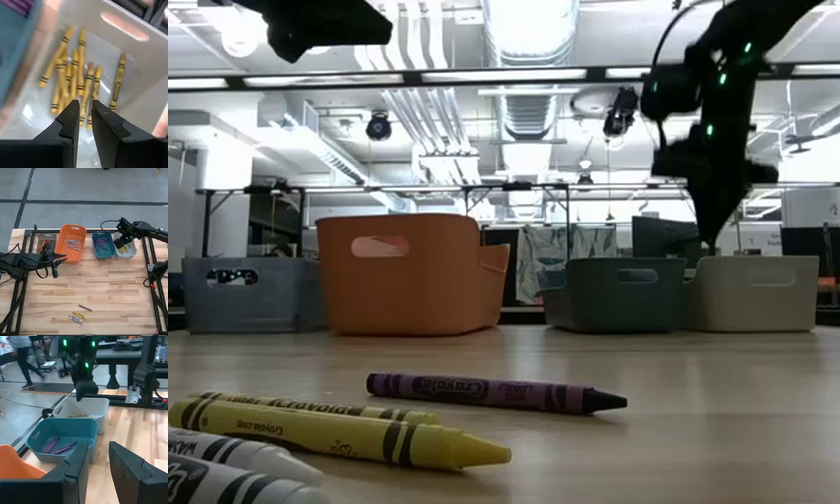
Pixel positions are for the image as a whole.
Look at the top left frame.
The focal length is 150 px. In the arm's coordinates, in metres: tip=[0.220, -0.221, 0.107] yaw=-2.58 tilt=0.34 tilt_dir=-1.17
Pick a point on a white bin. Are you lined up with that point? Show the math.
White bin: at (158, 70)
Spot straight below the gripper: (77, 94)
Error right in the picture ~ 0.089 m
Error up in the picture ~ 0.033 m
Picture right, in the arm's axes = (cos(yaw), sin(yaw)) = (cos(-2.58), sin(-2.58)) = (-0.846, -0.533)
Picture up, in the arm's axes = (-sin(yaw), cos(yaw)) = (0.533, -0.846)
Move = error right * picture right + error up * picture up = 0.089 * (-0.846, -0.533) + 0.033 * (0.533, -0.846) = (-0.058, -0.075) m
New position = tip + move = (0.220, -0.221) + (-0.058, -0.075) = (0.162, -0.296) m
Distance to move = sqrt((-0.058)**2 + (-0.075)**2) = 0.095 m
Lined up (within 0.02 m)? 0.095 >= 0.02, so no
